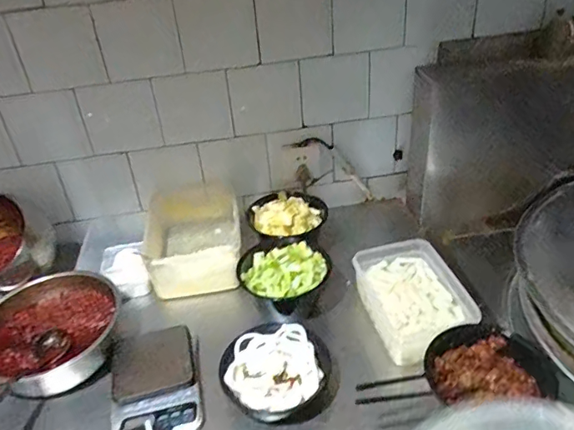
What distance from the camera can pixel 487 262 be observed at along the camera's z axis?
3.814 ft

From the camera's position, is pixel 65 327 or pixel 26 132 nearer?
pixel 65 327

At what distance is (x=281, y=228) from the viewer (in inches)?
39.82

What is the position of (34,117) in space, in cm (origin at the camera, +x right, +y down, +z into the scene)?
(-49.1, -19.1, 96.9)

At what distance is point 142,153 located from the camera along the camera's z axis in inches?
43.81

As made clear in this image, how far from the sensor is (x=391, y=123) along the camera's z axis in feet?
3.795

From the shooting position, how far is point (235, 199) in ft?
3.747

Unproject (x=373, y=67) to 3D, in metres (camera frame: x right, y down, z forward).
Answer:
(0.188, -0.322, 1.083)

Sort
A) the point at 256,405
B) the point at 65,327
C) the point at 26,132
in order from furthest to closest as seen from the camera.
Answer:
1. the point at 26,132
2. the point at 65,327
3. the point at 256,405

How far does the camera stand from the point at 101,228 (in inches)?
45.27

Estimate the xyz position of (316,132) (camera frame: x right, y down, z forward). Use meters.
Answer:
(0.067, -0.187, 1.131)

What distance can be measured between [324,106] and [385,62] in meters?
0.158

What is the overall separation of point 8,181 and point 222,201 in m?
0.459

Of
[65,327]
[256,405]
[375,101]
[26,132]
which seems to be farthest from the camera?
[375,101]

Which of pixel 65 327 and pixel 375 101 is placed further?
pixel 375 101

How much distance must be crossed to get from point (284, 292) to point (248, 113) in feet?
1.377

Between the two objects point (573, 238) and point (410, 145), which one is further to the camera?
point (410, 145)

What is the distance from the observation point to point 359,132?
1.156 meters

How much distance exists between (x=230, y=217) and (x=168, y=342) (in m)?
0.367

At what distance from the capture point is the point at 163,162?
1.125 meters

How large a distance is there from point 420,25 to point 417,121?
0.210m

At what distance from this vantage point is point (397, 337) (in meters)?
0.806

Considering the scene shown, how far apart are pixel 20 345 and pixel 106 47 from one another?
0.581m
